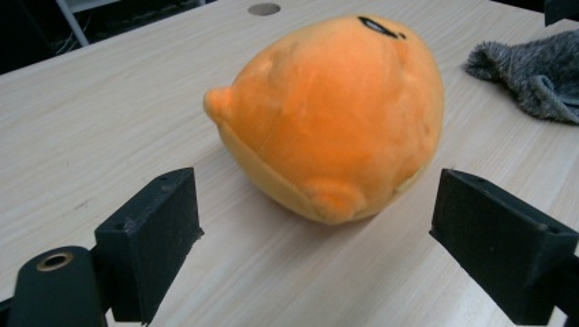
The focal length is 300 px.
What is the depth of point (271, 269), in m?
0.182
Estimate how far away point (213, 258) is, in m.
0.187
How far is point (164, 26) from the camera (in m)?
0.418
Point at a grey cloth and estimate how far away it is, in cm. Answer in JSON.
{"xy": [535, 66], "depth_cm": 27.2}
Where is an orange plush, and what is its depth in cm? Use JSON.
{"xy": [327, 113], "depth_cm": 14.0}
